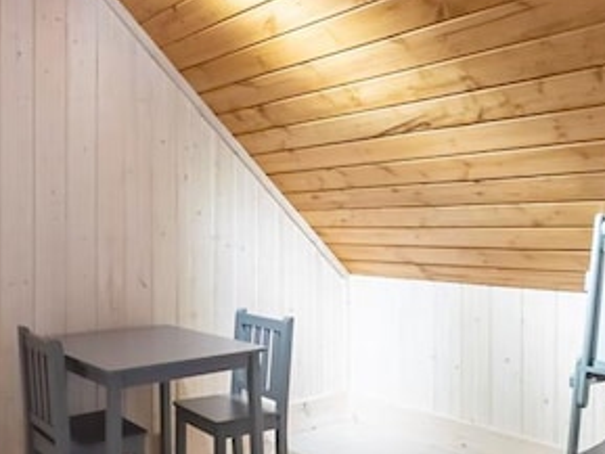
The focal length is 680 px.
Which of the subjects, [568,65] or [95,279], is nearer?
[568,65]

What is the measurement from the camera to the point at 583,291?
3.29 meters

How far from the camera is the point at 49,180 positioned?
2666 mm

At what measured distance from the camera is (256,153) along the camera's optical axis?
11.3 feet

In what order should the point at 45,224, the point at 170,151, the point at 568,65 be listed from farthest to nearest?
1. the point at 170,151
2. the point at 45,224
3. the point at 568,65

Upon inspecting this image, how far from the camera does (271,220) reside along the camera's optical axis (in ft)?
11.9

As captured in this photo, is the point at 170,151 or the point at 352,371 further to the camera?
the point at 352,371

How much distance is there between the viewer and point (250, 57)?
283 centimetres

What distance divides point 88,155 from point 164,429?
128cm

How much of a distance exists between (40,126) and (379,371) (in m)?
2.39

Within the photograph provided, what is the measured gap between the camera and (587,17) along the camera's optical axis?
2061mm

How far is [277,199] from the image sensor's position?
3.64 metres

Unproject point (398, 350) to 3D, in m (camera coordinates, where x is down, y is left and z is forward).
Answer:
(0.69, -0.51, 3.95)

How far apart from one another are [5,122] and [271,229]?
5.03 feet

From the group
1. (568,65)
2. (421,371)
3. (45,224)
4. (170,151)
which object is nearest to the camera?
(568,65)

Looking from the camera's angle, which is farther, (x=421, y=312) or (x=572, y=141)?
(x=421, y=312)

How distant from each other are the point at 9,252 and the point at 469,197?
1.89m

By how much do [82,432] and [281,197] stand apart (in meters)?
1.72

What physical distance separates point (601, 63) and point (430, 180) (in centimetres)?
93

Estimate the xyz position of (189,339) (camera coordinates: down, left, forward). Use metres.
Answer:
(0.45, 0.46, 2.68)

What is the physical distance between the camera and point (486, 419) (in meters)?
3.59

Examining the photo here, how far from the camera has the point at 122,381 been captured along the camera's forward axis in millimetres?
2139

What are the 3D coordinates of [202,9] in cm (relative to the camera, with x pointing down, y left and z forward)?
(-86, 41, 271)
